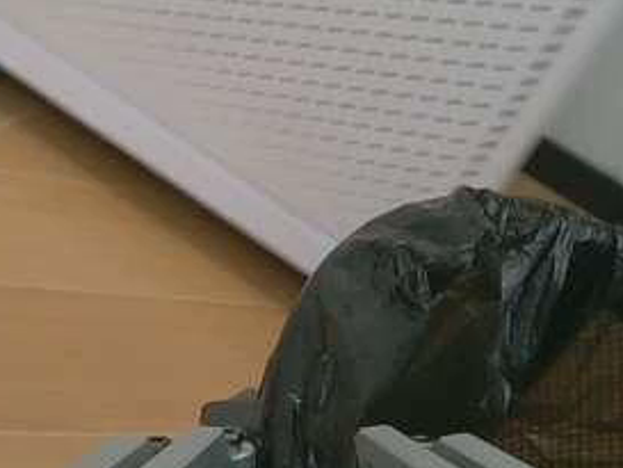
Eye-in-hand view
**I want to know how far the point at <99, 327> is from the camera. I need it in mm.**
712 millimetres.

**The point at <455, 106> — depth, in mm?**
659 millimetres.

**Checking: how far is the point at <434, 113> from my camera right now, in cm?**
66.6 centimetres.

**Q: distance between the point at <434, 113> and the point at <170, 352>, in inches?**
11.1 inches.

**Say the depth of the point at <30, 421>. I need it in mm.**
624 millimetres.

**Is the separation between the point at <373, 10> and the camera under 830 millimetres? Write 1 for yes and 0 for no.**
1

